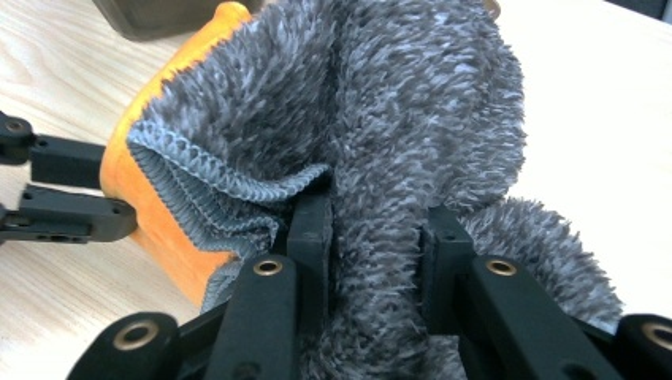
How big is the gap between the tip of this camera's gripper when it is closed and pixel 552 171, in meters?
0.197

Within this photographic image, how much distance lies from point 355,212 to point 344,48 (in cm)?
4.1

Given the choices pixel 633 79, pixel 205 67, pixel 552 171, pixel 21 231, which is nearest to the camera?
pixel 205 67

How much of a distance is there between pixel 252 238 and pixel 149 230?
0.204 feet

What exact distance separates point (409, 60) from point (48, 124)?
26.2 centimetres

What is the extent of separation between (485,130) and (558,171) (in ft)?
0.620

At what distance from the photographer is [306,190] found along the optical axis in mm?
94

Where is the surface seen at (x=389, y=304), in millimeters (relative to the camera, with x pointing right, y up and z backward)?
(12, -26, -79)

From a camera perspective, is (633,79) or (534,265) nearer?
(534,265)

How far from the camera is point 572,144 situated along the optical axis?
0.257m

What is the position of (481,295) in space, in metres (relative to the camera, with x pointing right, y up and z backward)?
(0.027, -0.020, -0.064)

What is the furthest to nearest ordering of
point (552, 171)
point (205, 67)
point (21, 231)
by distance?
point (552, 171)
point (21, 231)
point (205, 67)

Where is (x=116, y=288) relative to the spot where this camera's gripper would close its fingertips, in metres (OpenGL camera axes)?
(-0.130, -0.049, -0.077)

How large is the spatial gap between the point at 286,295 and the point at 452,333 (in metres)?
0.042

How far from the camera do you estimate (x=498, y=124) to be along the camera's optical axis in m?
0.097

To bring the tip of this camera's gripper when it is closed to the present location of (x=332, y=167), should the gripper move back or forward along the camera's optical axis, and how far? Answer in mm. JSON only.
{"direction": "back", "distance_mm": 20}

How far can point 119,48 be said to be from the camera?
27.0cm

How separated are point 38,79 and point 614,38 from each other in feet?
1.586

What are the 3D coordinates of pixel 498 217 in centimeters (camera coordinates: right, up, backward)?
(4.6, -0.8, -9.6)

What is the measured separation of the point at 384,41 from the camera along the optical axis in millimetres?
84

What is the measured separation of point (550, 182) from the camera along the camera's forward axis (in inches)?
9.45

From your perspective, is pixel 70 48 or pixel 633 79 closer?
pixel 70 48

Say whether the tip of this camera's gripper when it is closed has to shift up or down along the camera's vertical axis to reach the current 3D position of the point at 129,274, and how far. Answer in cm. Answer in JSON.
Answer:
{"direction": "down", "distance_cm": 4.1}

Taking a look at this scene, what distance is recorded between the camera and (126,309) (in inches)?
7.28

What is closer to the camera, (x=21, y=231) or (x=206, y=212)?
(x=206, y=212)

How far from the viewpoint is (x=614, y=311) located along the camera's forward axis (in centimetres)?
8.4

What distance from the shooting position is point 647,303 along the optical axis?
0.675 ft
